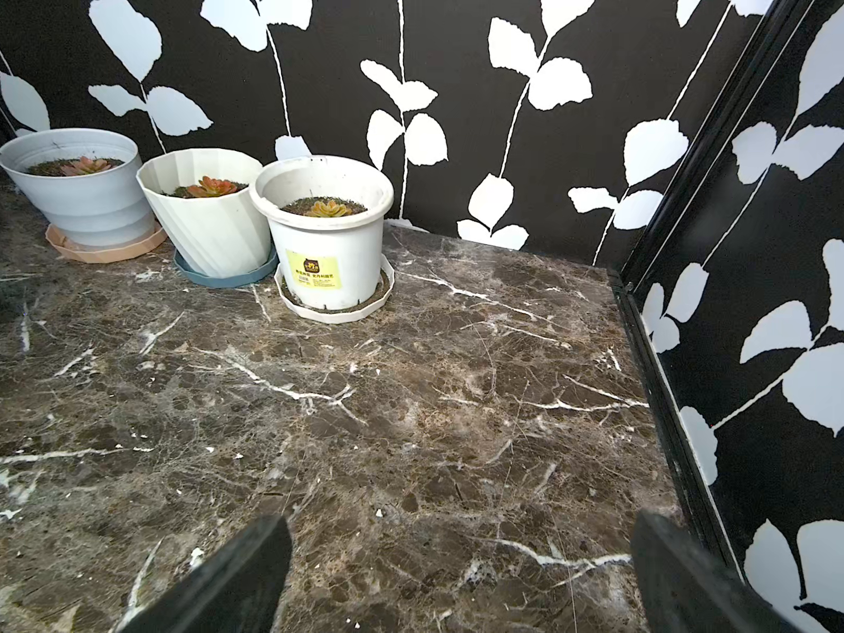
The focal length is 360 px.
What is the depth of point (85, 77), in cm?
59.2
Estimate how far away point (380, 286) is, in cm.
54.2
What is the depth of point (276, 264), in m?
0.540
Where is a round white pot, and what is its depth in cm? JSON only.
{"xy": [328, 249], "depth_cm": 42.2}
